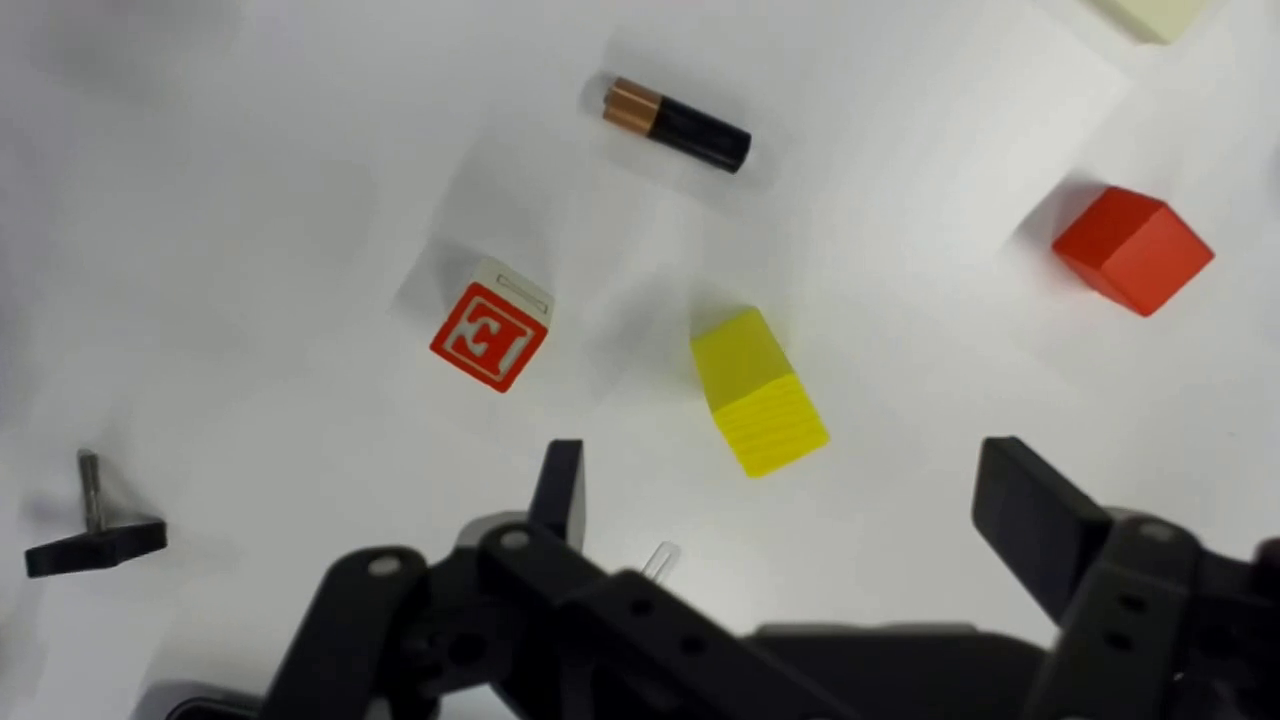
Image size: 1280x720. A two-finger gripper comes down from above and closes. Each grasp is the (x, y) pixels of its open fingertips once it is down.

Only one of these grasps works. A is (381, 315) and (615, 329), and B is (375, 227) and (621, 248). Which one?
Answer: A

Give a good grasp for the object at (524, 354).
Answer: [[432, 271], [560, 350]]

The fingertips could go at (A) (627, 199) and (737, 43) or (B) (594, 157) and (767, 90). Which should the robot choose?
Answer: A

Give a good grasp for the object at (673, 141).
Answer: [[653, 176], [699, 67]]

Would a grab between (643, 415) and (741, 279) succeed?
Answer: No

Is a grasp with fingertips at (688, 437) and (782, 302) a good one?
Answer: Yes

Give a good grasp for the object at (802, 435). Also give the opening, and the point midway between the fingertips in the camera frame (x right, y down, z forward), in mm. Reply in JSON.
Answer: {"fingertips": [[685, 418], [822, 348]], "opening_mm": 50, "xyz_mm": [35, 6, 240]}

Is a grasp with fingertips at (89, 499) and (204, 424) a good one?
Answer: No

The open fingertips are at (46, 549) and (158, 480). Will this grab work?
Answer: Yes

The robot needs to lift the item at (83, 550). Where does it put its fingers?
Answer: [[54, 533], [164, 514]]

